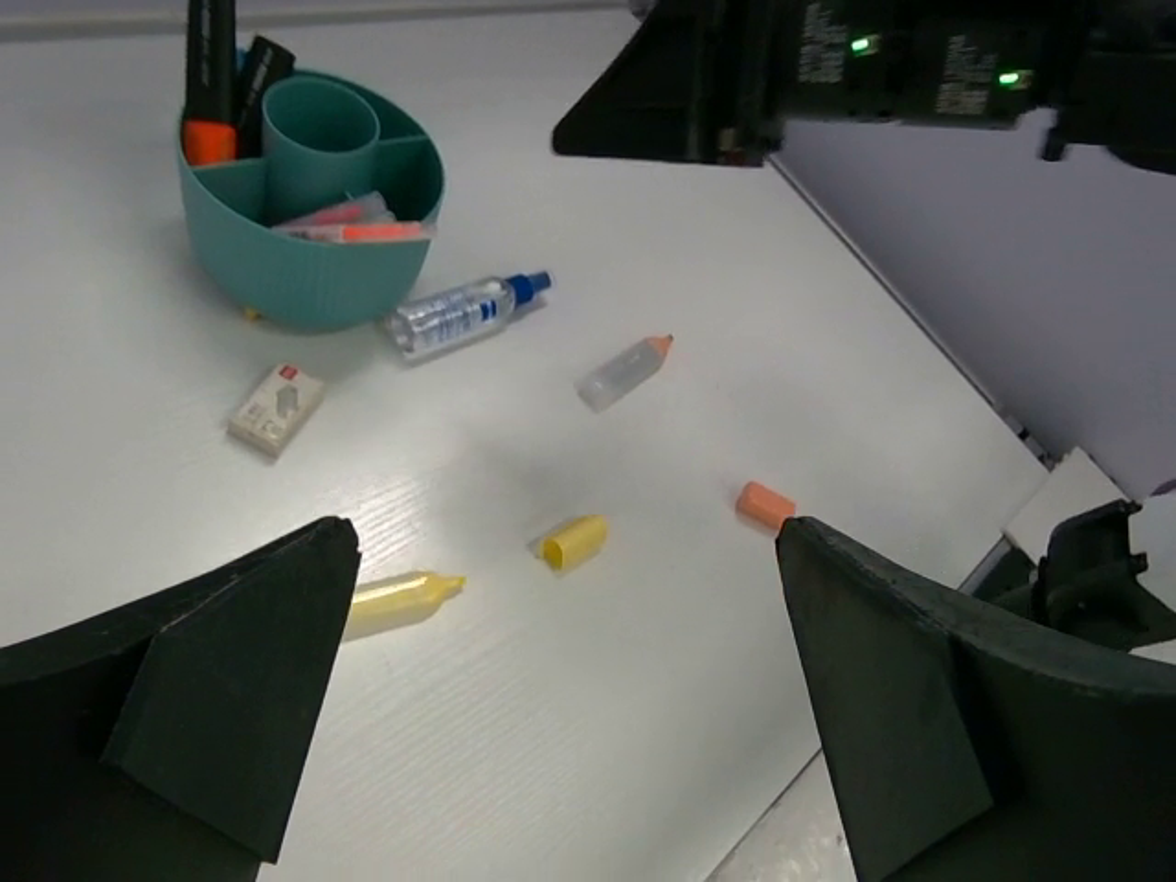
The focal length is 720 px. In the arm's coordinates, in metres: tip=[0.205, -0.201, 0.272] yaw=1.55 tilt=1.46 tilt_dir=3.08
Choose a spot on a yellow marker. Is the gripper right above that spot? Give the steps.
Yellow marker: pixel (397, 601)
Going straight down, the gripper lands at: (390, 752)
Offset right in the picture ≈ -0.008 m
Offset up in the picture ≈ 0.075 m
Picture right, in the arm's axes = (cos(yaw), sin(yaw)) = (cos(1.55), sin(1.55)) = (0.021, 1.000)
Picture up, in the arm's axes = (-sin(yaw), cos(yaw)) = (-1.000, 0.021)
Move = offset right × picture right + offset up × picture up = -0.008 × (0.021, 1.000) + 0.075 × (-1.000, 0.021) = (-0.075, -0.006) m
Target = tip + move = (0.205, -0.201) + (-0.075, -0.006) = (0.130, -0.207) m
Length of the move = √((-0.075)² + (-0.006)²) = 0.075 m
Lined up (within 0.02 m)? 0.075 ≥ 0.02, so no
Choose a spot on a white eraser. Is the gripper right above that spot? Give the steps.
White eraser: pixel (287, 395)
Going straight down, the gripper lands at: (390, 752)
Offset right in the picture ≈ -0.089 m
Offset up in the picture ≈ 0.187 m
Picture right, in the arm's axes = (cos(yaw), sin(yaw)) = (cos(1.55), sin(1.55)) = (0.021, 1.000)
Picture up, in the arm's axes = (-sin(yaw), cos(yaw)) = (-1.000, 0.021)
Move = offset right × picture right + offset up × picture up = -0.089 × (0.021, 1.000) + 0.187 × (-1.000, 0.021) = (-0.189, -0.085) m
Target = tip + move = (0.205, -0.201) + (-0.189, -0.085) = (0.016, -0.286) m
Length of the move = √((-0.189)² + (-0.085)²) = 0.207 m
Lined up (within 0.02 m)? 0.207 ≥ 0.02, so no
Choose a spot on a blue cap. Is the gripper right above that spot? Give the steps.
Blue cap: pixel (528, 285)
Going straight down, the gripper lands at: (390, 752)
Offset right in the picture ≈ 0.050 m
Offset up in the picture ≈ 0.318 m
Picture right, in the arm's axes = (cos(yaw), sin(yaw)) = (cos(1.55), sin(1.55)) = (0.021, 1.000)
Picture up, in the arm's axes = (-sin(yaw), cos(yaw)) = (-1.000, 0.021)
Move = offset right × picture right + offset up × picture up = 0.050 × (0.021, 1.000) + 0.318 × (-1.000, 0.021) = (-0.317, 0.057) m
Target = tip + move = (0.205, -0.201) + (-0.317, 0.057) = (-0.112, -0.144) m
Length of the move = √((-0.317)² + 0.057²) = 0.322 m
Lined up (within 0.02 m)? 0.322 ≥ 0.02, so no
